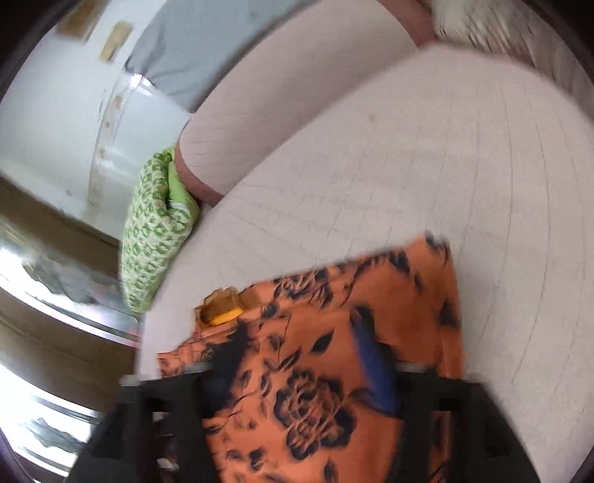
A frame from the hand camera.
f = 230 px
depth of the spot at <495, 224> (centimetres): 12
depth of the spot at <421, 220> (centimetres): 16
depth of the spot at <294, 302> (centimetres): 20
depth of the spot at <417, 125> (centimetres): 20
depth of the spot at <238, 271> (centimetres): 33
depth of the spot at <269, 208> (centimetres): 34
